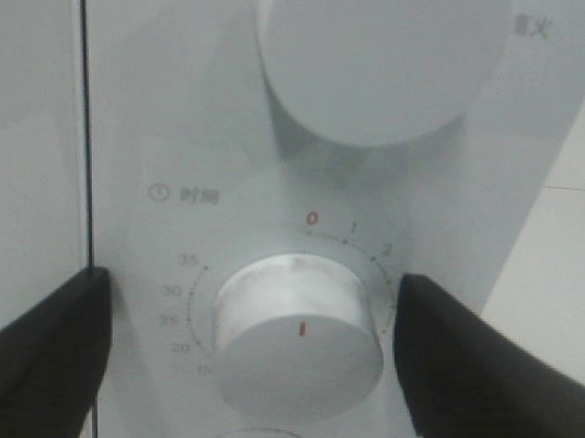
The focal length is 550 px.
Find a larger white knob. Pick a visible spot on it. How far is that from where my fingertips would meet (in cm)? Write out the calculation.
Where the fingertips would meet: pixel (260, 308), depth ≈ 12.0 cm
Larger white knob: pixel (385, 27), depth ≈ 7.8 cm
Forward = object depth - fingertip depth = 7.8 - 12.0 = -4.2 cm
Right of the fingertips ≈ 1.8 cm
Down from the fingertips ≈ -5.1 cm
Straight-line distance = √(forward² + right² + down²) = √((-4.2)² + 1.8² + (-5.1)²) = 6.8 cm
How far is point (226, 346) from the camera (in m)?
0.112
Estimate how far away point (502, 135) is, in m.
0.107
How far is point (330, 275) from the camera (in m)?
0.117
